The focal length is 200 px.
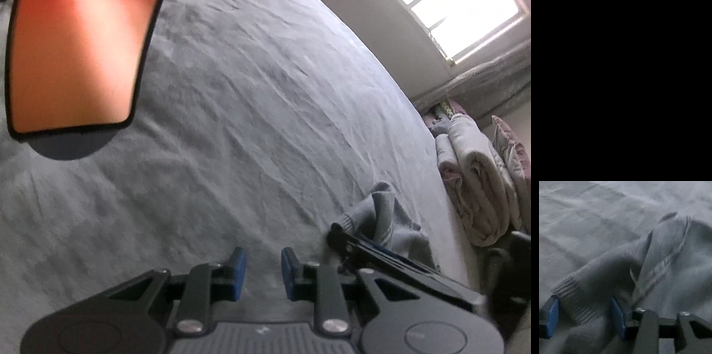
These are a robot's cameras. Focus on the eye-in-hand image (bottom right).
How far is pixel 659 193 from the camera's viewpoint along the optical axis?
228mm

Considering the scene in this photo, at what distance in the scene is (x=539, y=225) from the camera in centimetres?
17.4

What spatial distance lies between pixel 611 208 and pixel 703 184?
0.154m

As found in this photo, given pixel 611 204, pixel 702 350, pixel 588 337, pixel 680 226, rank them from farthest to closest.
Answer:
pixel 611 204
pixel 680 226
pixel 588 337
pixel 702 350

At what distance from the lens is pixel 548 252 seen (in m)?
0.158

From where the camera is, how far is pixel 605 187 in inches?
8.69

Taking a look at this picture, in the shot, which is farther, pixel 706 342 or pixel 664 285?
pixel 664 285

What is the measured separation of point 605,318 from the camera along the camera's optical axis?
0.408ft

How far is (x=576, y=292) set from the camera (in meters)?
0.124

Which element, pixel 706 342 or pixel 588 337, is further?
pixel 588 337

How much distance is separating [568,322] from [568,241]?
7.4 centimetres

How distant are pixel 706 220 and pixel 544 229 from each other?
0.169 meters

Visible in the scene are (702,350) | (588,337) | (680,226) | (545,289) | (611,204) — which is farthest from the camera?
(611,204)

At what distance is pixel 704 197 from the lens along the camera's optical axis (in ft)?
0.779

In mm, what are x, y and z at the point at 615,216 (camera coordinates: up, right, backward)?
(49, -10, -193)

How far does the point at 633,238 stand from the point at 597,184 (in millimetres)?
91

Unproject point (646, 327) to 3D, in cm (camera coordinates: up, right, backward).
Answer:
(-2.5, 0.9, -8.3)

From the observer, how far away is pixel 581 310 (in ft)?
0.401

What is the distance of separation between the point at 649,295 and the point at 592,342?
0.049m

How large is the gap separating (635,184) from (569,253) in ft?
0.419

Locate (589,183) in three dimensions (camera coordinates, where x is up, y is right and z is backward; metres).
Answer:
(0.098, -0.040, -0.222)

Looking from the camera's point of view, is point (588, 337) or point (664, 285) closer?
point (588, 337)

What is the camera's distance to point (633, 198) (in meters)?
0.213
